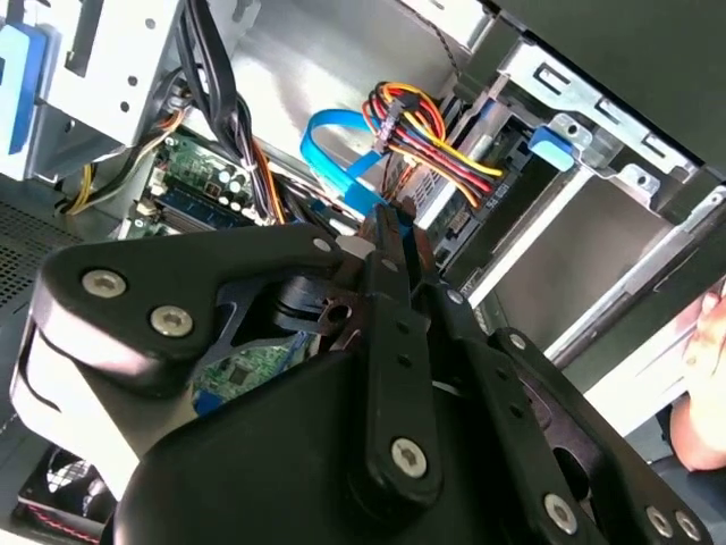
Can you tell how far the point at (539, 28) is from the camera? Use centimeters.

The camera is 13.3 cm from the point at (539, 28).

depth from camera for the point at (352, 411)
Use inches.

Approximately 3.1 in.

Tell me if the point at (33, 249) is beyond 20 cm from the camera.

Yes.

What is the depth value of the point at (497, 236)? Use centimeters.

Its depth is about 19.0 cm.

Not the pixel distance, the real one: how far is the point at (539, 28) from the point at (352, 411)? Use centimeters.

It comes to 12.3 cm.

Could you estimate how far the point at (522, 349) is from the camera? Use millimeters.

The depth is 120 mm.

